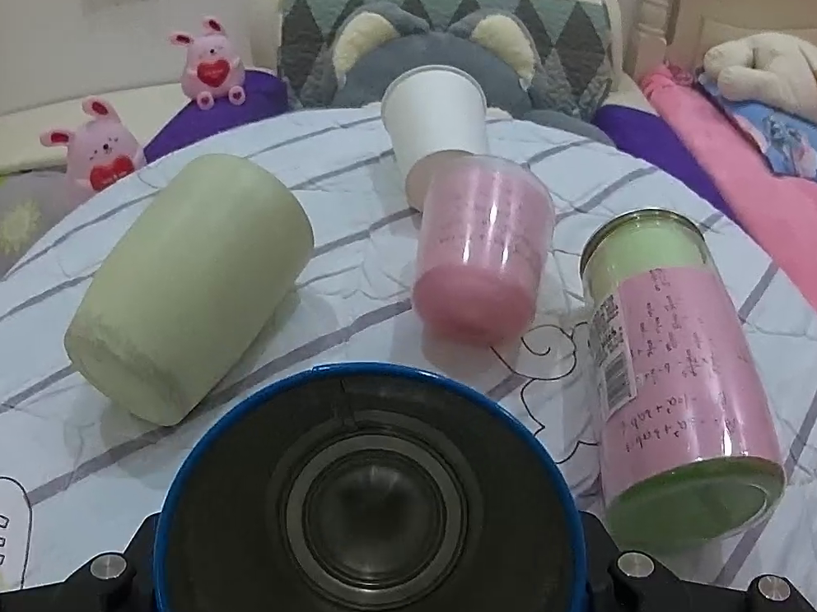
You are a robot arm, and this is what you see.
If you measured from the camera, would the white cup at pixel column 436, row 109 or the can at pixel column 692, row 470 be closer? The can is in front.
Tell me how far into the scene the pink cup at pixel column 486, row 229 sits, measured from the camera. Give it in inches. It's roughly 8.1 in from the lens.
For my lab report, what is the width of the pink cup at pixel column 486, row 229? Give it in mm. About 55 mm across.
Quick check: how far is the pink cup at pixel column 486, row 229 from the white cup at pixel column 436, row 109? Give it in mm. About 122 mm, straight-line.
